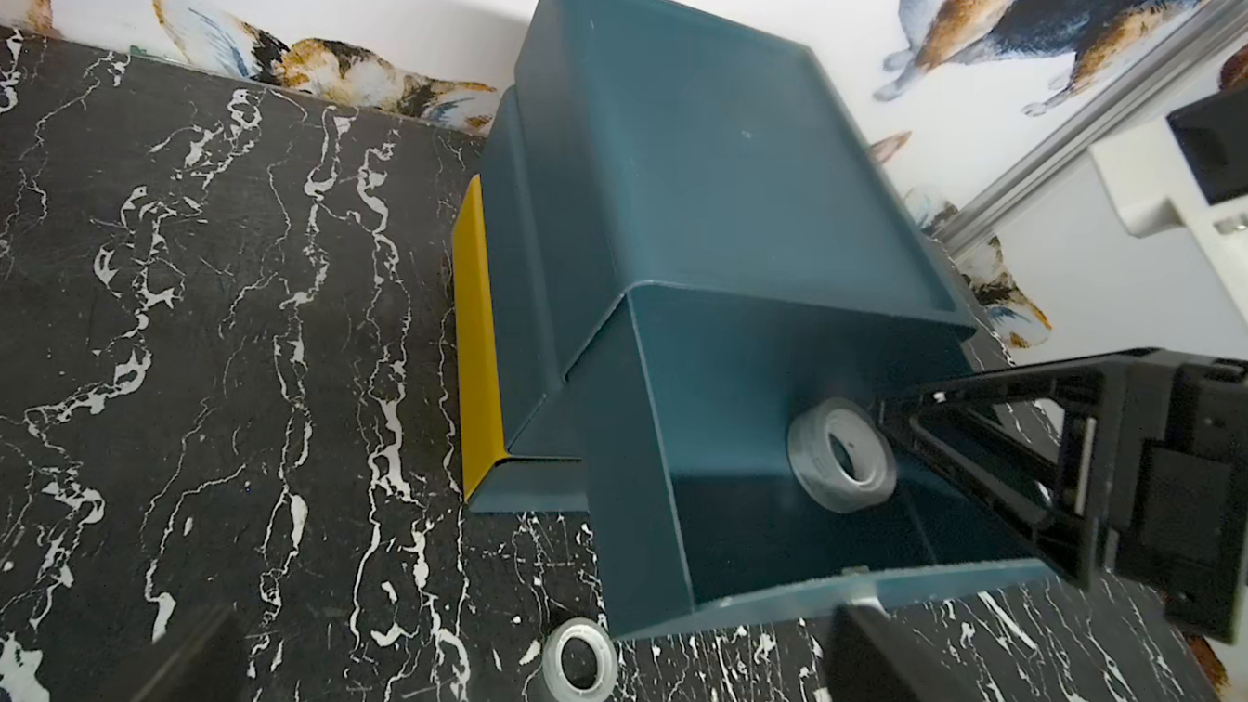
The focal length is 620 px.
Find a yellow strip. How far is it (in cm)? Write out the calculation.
Pixel: (481, 402)
Edges: (472, 179), (485, 474)
Apparent size = sqrt((485 - 472)^2 + (474 - 179)^2) = 295 px
Physical size ≈ 19.2 cm
Depth = focal length * physical size / apparent size = 620 * 19.2 / 295 = 40.4 cm
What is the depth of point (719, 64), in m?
0.345
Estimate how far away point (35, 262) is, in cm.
37.5
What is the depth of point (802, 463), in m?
0.299
